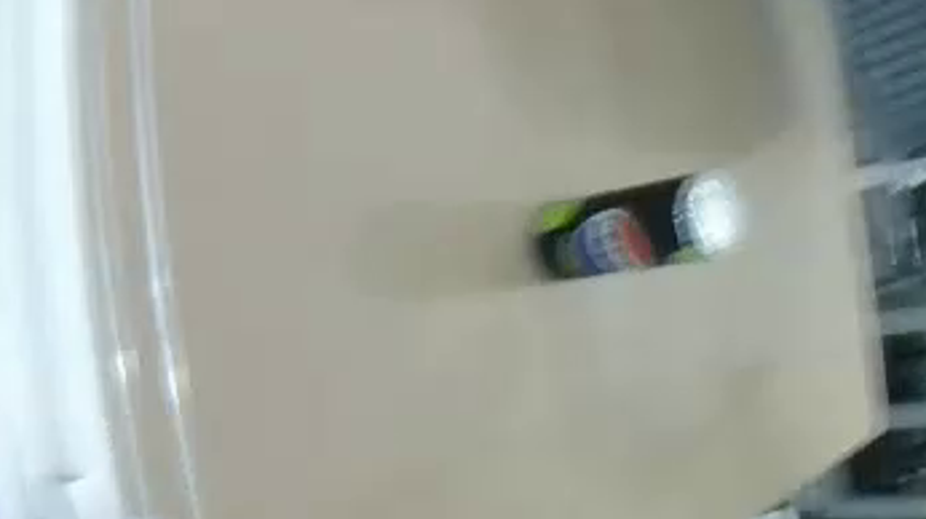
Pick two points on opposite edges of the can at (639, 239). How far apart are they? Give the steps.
Physical span: about 5.2 cm
Edge pixels: (631, 189), (644, 269)
Apparent span = sqrt((644 - 631)^2 + (269 - 189)^2) = 81 px
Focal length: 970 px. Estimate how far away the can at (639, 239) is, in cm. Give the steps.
Distance = focal length * physical span / apparent span = 970 * 5.2 / 81 = 62.3 cm
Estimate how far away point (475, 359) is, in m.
0.62
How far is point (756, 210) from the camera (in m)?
0.94
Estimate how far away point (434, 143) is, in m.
0.60
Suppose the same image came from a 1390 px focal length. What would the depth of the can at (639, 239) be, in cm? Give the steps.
Distance = focal length * physical span / apparent span = 1390 * 5.2 / 81 = 89.2 cm
